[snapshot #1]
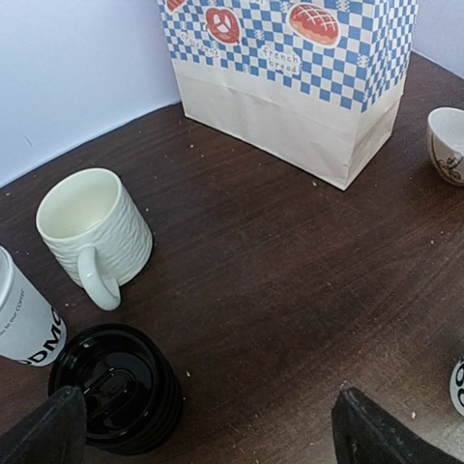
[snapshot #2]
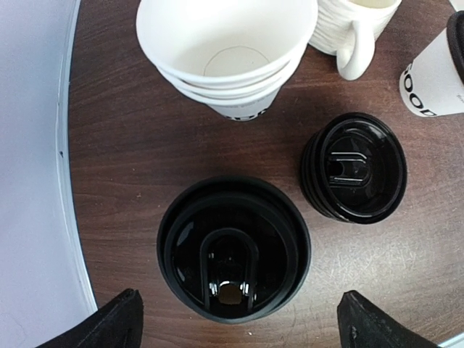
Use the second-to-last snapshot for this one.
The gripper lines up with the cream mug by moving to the left.
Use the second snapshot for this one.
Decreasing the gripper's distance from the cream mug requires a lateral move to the right.
